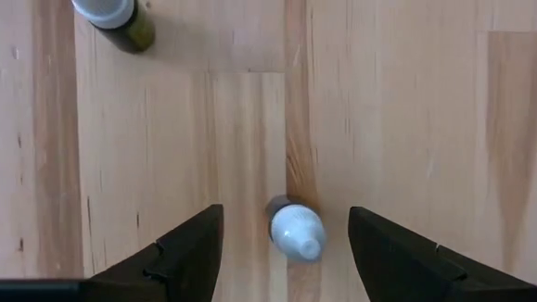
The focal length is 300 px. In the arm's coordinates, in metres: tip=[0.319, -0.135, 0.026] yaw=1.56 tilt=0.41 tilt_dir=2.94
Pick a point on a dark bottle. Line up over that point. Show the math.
Dark bottle: at (297, 231)
Spot straight below the gripper: (292, 221)
Gap right in the image ≈ -0.001 m
Gap up in the image ≈ 0.000 m
Image right, in the arm's axes = (cos(yaw), sin(yaw)) = (cos(1.56), sin(1.56)) = (0.011, 1.000)
Image up, in the arm's axes = (-sin(yaw), cos(yaw)) = (-1.000, 0.011)
Move = gap right · image right + gap up · image up = -0.001 · (0.011, 1.000) + 0.000 · (-1.000, 0.011) = (0.000, -0.001) m
New position = tip + move = (0.319, -0.135) + (0.000, -0.001) = (0.319, -0.136) m
Length of the move = √(0.000² + (-0.001)²) = 0.001 m
Lined up already (within 0.02 m)? 0.001 < 0.02, so yes
